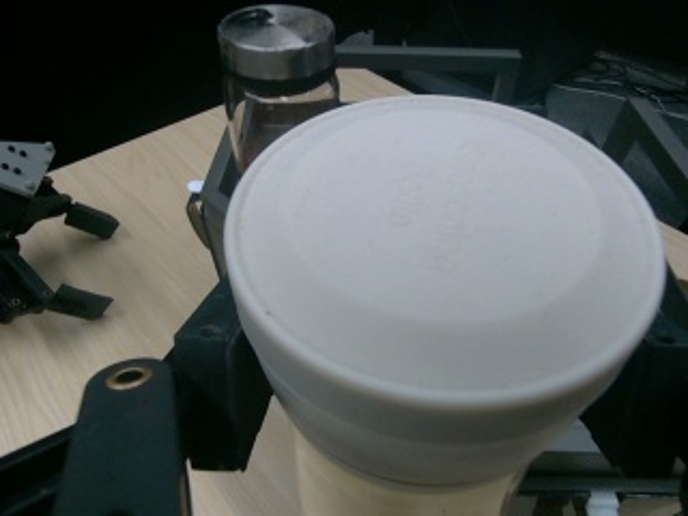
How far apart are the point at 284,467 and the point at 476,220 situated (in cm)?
26.2

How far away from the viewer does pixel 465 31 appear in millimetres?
1971

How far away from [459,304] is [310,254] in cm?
2.0

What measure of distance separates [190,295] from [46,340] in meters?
0.103

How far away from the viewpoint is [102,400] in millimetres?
64

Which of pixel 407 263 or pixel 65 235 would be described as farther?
pixel 65 235

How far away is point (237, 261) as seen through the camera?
2.45 inches

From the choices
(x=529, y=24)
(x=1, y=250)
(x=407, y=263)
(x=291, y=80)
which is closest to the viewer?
(x=407, y=263)

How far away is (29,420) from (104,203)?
0.724 ft

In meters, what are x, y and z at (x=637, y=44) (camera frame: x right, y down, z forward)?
(1.645, -1.199, 2.511)

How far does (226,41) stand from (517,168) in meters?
0.198

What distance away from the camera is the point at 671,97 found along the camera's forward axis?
2.294 m

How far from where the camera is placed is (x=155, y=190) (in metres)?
0.475

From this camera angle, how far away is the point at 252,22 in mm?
237

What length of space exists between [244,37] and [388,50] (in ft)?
0.499

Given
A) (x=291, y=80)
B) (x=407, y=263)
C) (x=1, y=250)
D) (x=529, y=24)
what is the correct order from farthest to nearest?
(x=529, y=24)
(x=1, y=250)
(x=291, y=80)
(x=407, y=263)

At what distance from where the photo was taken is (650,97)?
2.299 m

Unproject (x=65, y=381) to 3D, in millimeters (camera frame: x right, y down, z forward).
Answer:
(-189, 84, 327)

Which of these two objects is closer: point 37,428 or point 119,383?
point 119,383

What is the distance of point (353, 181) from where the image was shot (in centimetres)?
7.0

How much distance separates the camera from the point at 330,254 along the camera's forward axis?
0.061 meters

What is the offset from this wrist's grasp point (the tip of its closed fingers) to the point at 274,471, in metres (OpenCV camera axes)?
(-0.056, 0.122, 0.170)

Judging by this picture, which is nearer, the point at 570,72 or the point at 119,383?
the point at 119,383

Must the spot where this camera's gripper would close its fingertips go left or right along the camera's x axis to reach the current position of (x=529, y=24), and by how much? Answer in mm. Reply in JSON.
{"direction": "right", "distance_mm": 746}

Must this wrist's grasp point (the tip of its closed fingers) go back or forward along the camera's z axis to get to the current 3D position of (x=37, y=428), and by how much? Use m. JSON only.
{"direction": "forward", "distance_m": 0.193}

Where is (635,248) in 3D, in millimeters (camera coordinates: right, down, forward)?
(39, -1, 61)

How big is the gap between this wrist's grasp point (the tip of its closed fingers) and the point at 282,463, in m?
0.216
